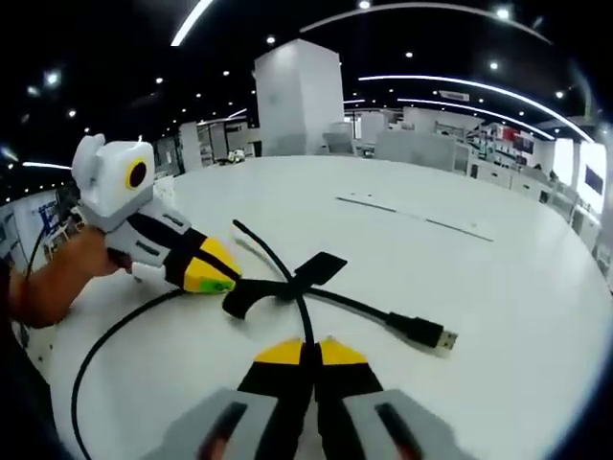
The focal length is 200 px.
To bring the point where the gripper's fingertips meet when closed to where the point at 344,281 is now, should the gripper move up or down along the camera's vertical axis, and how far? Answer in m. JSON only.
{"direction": "up", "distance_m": 0.021}

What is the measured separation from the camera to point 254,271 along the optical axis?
7.92 inches

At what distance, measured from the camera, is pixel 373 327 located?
13.2 cm

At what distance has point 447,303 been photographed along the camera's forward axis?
13.7 cm

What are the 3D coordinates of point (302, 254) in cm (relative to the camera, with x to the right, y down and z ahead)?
(-0.7, 1.2, 22.2)

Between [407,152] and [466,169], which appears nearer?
[407,152]

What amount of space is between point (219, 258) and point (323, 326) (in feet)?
0.37

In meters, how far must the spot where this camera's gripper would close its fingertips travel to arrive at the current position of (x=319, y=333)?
0.01

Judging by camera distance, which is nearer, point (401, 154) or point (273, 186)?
point (273, 186)

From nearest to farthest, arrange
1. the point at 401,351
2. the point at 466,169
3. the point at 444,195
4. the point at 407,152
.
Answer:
the point at 401,351 < the point at 444,195 < the point at 407,152 < the point at 466,169

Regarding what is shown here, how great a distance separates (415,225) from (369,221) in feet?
0.23

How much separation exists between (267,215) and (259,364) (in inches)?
11.18

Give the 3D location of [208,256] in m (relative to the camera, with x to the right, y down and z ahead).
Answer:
(-0.093, 0.012, 0.171)

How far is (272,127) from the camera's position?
9.049 feet

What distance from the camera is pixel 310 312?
0.15 meters

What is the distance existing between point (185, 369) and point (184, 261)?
92 millimetres

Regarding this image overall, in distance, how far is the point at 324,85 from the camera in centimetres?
238.0

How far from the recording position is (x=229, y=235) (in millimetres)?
280

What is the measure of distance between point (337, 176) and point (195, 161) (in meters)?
7.06

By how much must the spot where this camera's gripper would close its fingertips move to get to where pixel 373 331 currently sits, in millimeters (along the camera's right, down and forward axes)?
(35, 7, 1)

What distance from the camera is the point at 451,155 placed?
0.67 metres

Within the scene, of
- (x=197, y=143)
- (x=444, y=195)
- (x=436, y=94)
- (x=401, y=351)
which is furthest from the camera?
(x=197, y=143)

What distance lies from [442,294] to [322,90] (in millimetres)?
3268

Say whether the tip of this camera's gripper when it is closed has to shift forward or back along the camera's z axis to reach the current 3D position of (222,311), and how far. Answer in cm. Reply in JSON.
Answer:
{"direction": "forward", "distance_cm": 2.7}

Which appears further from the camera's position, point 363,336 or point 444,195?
point 444,195

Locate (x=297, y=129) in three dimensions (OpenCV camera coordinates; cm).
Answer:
(-15.9, -161.1, 251.6)

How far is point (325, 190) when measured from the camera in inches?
17.31
